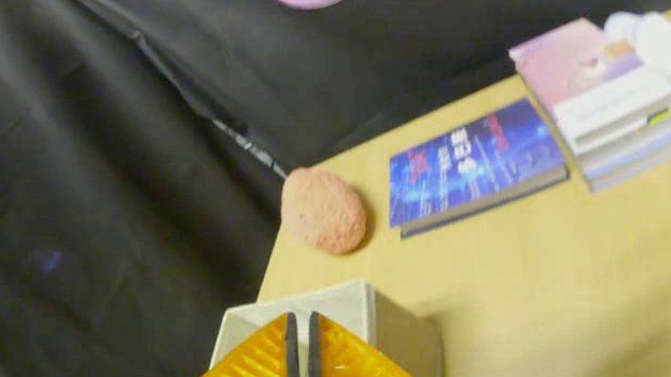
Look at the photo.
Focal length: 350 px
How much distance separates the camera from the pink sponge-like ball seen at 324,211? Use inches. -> about 22.4 inches
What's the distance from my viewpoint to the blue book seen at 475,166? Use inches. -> about 19.6 inches
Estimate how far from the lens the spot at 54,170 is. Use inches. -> about 21.2 inches
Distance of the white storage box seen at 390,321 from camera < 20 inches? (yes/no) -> yes
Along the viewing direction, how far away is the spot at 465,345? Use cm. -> about 35.4 centimeters
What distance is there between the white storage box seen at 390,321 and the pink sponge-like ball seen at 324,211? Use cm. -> about 29.6 centimeters
